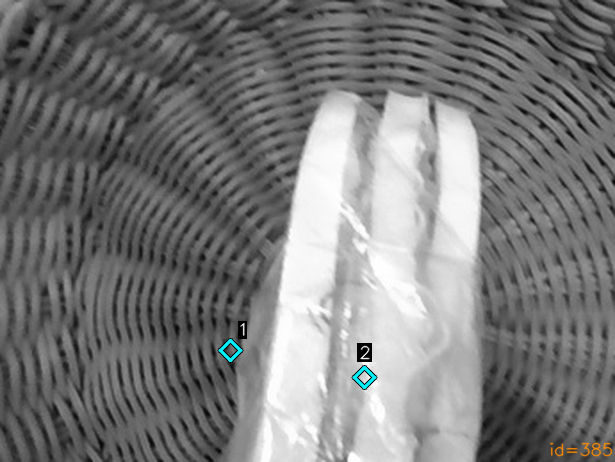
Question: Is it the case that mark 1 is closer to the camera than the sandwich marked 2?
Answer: No.

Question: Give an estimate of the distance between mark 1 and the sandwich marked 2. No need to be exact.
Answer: ~98 mm.

